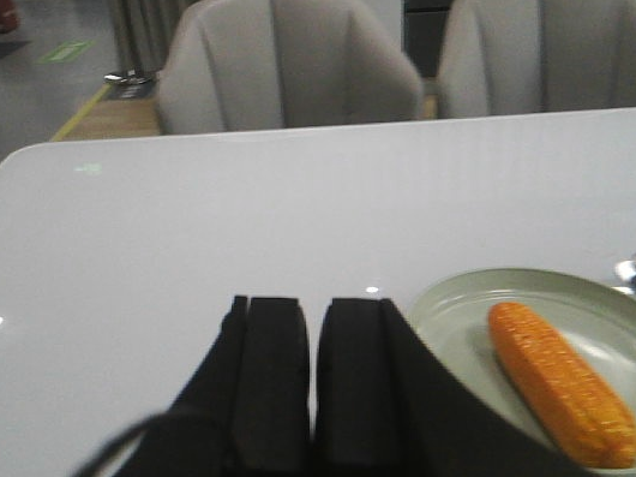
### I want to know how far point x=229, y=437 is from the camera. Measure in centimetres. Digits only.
7.6

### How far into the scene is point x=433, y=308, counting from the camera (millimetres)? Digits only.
455

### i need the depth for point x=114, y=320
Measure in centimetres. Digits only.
49.5

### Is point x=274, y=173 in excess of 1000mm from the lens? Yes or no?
no

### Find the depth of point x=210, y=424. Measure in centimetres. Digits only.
7.6

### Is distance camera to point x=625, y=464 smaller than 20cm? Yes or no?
no

